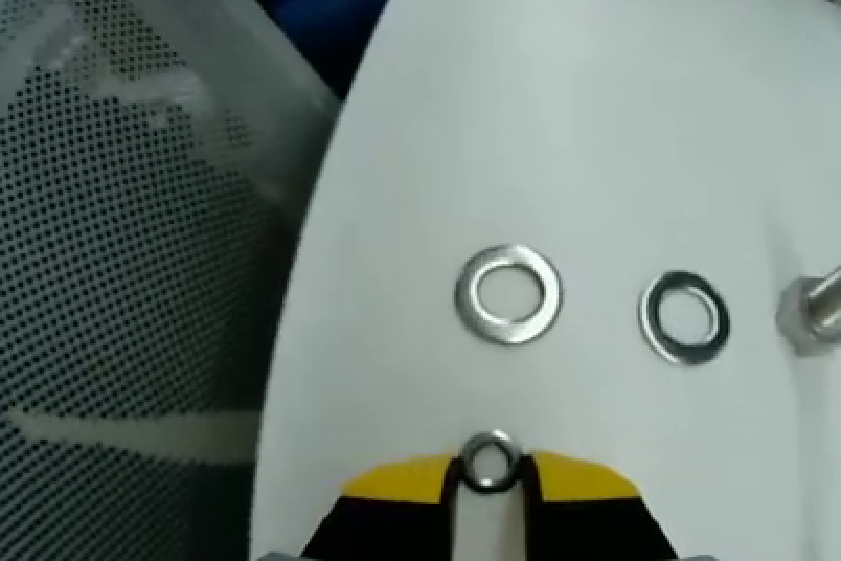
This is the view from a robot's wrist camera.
Query: Suppose the small washer @ (x=492, y=327) is pushed on its left side, camera view. Does it slide toward the large bolt @ (x=819, y=306)?
Result: Yes
Query: Would pushing the large bolt @ (x=819, y=306) to the right, as seen from the camera, move it toward the small washer @ (x=492, y=327)?
Result: No
